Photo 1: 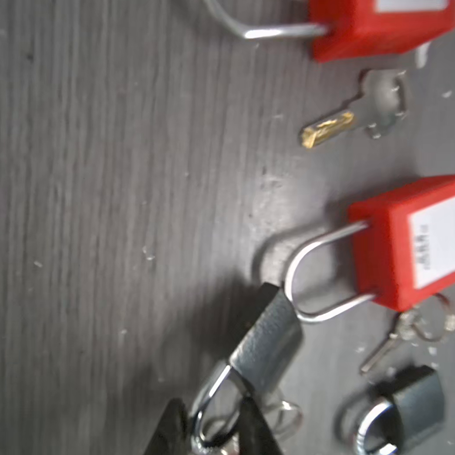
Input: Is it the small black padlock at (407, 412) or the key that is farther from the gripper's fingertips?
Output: the key
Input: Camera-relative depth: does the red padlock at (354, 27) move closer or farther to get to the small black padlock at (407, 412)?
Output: farther
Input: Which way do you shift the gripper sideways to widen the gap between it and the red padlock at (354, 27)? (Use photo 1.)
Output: left
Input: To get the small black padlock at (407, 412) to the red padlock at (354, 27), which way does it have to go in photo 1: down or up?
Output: up
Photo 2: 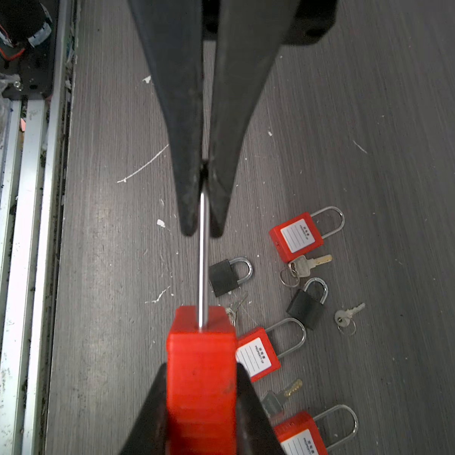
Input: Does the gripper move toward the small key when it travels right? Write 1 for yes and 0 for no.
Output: 1
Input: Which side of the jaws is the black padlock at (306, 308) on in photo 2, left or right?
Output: right
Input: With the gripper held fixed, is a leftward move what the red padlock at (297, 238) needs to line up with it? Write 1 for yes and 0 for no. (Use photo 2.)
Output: 1
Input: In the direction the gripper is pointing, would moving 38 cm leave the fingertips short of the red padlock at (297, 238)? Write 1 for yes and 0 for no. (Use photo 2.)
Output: 0
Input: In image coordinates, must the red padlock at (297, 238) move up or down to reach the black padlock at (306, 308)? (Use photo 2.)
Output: down
